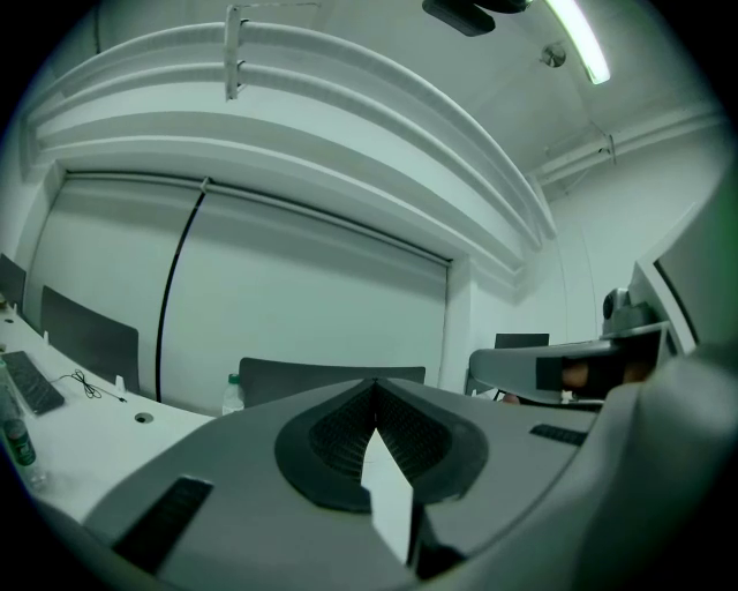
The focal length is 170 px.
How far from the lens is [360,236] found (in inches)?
41.77

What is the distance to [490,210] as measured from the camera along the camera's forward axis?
4.412 feet

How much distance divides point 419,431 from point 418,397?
0.73 inches

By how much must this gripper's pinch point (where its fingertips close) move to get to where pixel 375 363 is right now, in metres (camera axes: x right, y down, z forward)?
(0.016, 0.363, 0.885)

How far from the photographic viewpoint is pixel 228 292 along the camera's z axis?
706mm

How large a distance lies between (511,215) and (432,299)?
849mm

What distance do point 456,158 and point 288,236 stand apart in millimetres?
970

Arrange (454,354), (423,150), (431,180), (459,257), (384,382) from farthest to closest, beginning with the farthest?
(459,257) > (454,354) > (431,180) > (423,150) > (384,382)

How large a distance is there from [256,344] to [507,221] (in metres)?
1.768

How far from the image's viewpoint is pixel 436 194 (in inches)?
38.84

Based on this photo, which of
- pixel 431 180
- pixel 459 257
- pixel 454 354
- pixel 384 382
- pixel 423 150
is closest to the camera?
pixel 384 382

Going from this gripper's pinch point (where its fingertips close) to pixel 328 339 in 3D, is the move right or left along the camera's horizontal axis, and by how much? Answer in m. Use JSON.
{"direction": "left", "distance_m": 0.238}

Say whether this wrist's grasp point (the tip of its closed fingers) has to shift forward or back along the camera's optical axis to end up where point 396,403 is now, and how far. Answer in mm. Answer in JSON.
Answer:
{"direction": "back", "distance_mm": 26}

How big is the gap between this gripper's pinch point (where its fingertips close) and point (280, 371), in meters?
0.571

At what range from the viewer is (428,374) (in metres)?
1.162

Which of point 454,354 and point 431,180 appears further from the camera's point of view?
point 454,354

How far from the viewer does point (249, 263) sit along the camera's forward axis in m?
0.764

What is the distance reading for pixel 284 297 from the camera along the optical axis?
32.47 inches

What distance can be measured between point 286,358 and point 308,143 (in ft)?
3.635

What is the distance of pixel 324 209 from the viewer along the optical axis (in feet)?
3.117

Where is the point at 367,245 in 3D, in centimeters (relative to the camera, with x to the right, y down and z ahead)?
(-2.5, -30.3, 107.5)

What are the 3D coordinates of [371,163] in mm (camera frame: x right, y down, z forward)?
(3, -713, 826)

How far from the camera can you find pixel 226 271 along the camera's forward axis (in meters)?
0.709

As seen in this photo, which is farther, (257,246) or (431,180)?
(431,180)

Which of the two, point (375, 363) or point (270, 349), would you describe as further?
point (375, 363)

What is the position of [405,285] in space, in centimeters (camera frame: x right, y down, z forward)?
(23.0, -5.1, 116.4)

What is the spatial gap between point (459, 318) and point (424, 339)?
0.309 metres
